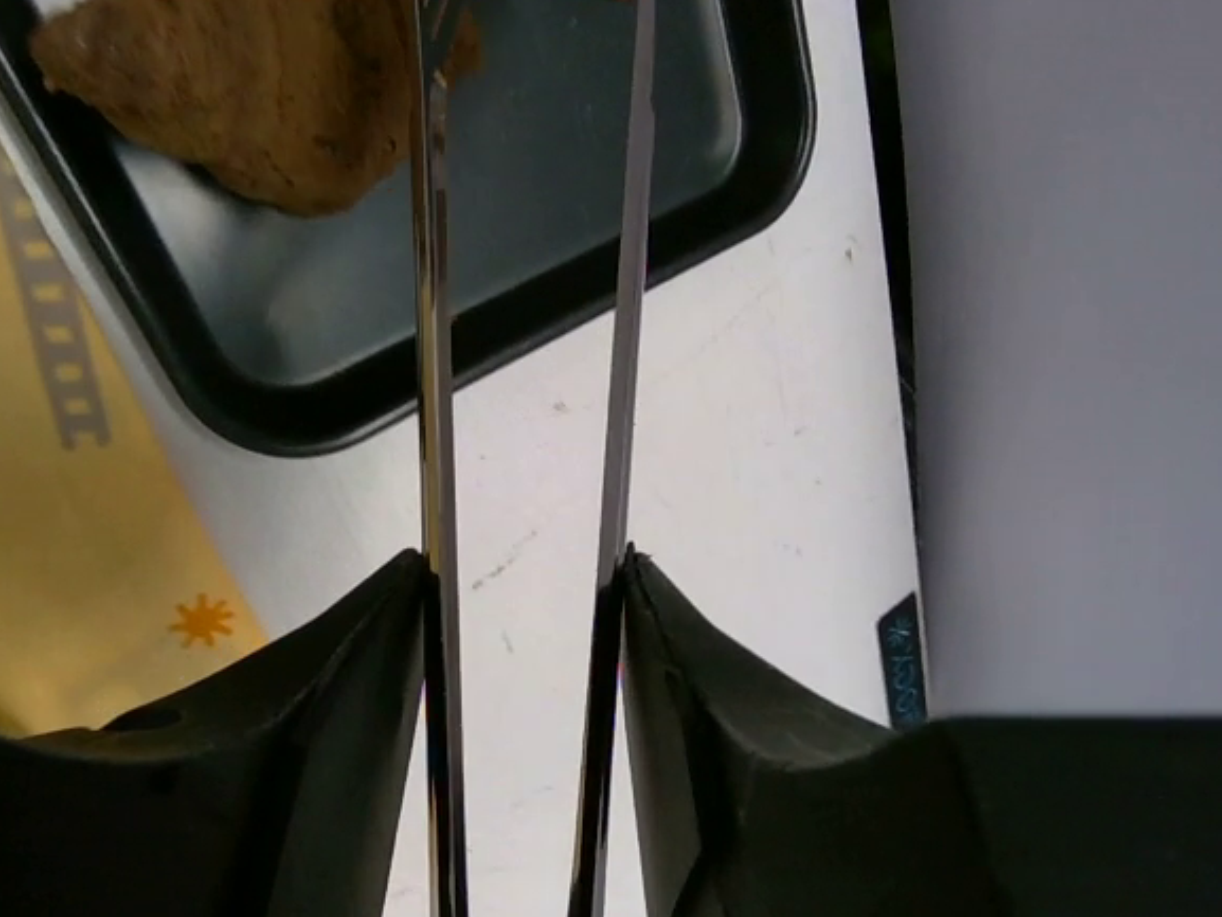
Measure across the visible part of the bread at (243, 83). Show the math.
Physical span ≈ 8.3 cm
Opposite edges: (49, 83), (409, 83)
Span in the image = 409 - 49 = 360 px
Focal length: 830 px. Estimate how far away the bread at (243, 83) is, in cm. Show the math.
Depth = focal length × physical span / span in the image = 830 × 8.3 / 360 = 19.1 cm
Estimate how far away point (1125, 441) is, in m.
0.34
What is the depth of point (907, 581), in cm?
46.3
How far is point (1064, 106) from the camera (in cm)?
31.4
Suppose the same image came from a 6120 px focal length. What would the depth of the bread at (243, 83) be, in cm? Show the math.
Depth = focal length × physical span / span in the image = 6120 × 8.3 / 360 = 141.1 cm
